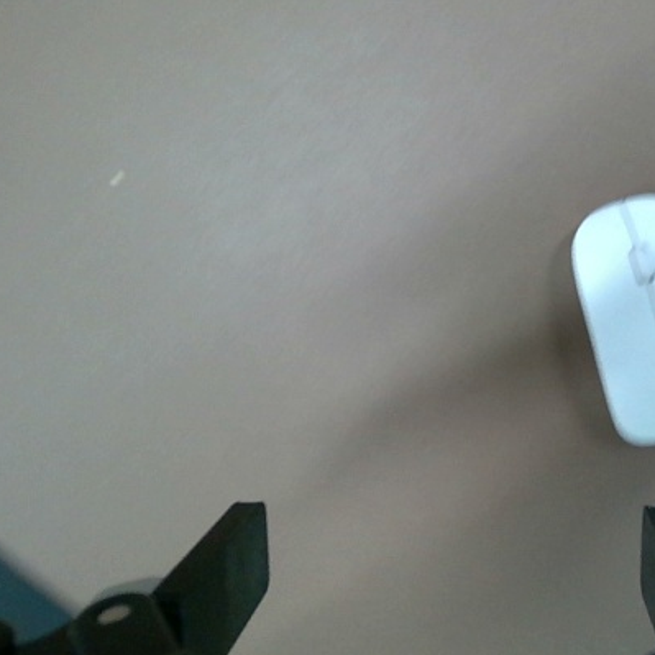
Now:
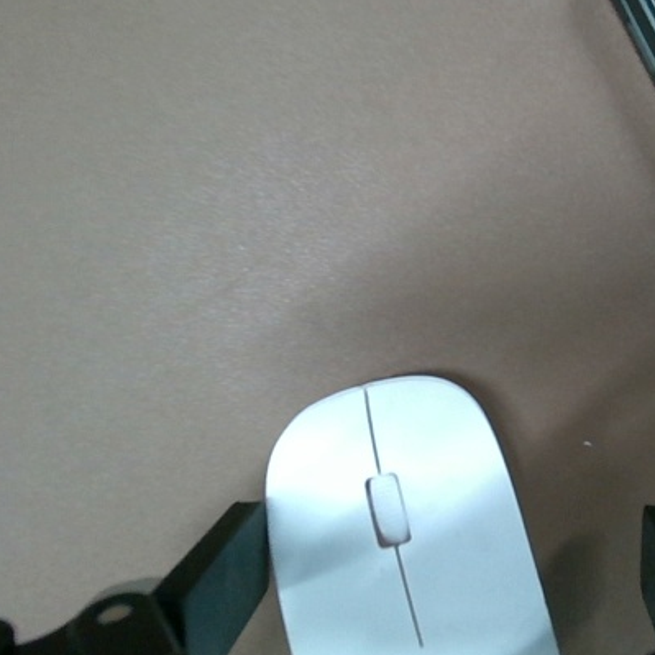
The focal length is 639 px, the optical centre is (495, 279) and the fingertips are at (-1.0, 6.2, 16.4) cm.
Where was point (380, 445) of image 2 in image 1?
[635, 230]
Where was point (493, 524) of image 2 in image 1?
out of view
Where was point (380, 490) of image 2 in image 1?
[638, 252]
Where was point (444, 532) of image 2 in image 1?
out of view
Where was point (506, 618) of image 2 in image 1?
out of view
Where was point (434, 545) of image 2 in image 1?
out of view
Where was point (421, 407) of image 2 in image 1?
out of view
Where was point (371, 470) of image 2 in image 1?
[631, 244]
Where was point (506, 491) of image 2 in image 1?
out of view
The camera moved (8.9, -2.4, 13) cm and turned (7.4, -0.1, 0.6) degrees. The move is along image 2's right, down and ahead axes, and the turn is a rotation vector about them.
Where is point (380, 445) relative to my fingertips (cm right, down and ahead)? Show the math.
Same point in image 1: (635, 230)
Lens distortion: small
Without the rotation = (635, 230) rotated by (-7.4, 0.1, -0.6) degrees = (636, 311)
Disparity in x = 636 − 380 = 256 px
Pixels from centre = 636 − 495 = 141 px
Depth = (focal length × move right − pixels from centre × move ahead) / disparity = (639 × 8.9 − 141 × 13) / 256 = (5687.1 − 1833) / 256 = 3854.1 / 256 = 15.1 cm
Right of the camera = (x − centre x) × depth / focal length = (380 − 495) × 15.1 / 639 = -2.7 cm
Down from the camera = (y − centre y) × depth / focal length = (445 − 279) × 15.1 / 639 = 3.9 cm
From the fingertips = (right, down, depth) − fingertips = (-2.7, 3.9, 15.1) − (-1.0, 6.2, 16.4) = (-1.7, -2.3, -1.3) cm
Would the fingertips close on that exact spot? no
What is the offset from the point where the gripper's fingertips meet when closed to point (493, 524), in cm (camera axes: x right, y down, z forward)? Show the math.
Same point in image 1: out of view, so can't triangulate
Depth by eye ≈ 14.7 cm
Right of the camera = (x − centre x) × depth / focal length = (493 − 495) × 14.7 / 639 = 0.0 cm
Down from the camera = (y − centre y) × depth / focal length = (524 − 279) × 14.7 / 639 = 5.6 cm
From the fingertips = (right, down, depth) − fingertips = (0.0, 5.6, 14.7) − (-1.0, 6.2, 16.4) = (1.0, -0.6, -1.7) cm
Would the fingertips close on that exact spot? yes
